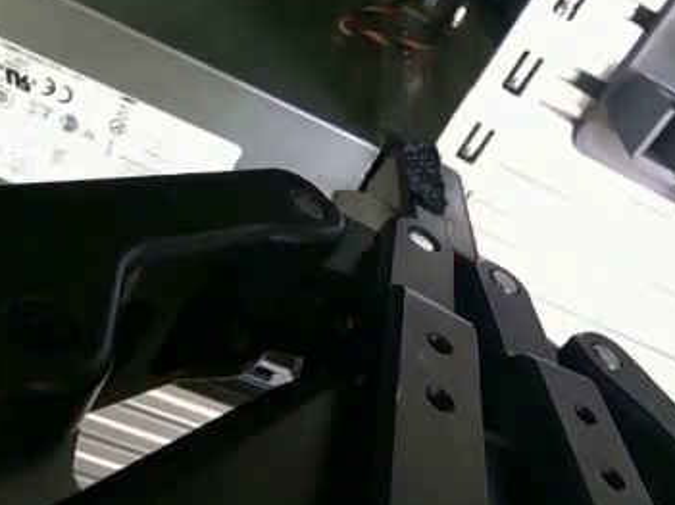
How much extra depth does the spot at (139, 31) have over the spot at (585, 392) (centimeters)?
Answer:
10.5
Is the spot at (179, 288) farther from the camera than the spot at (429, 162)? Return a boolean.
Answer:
False
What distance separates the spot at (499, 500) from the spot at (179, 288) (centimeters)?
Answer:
4.4
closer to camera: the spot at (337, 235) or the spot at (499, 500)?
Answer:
spot at (499, 500)
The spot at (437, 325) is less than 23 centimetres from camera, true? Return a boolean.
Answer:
True
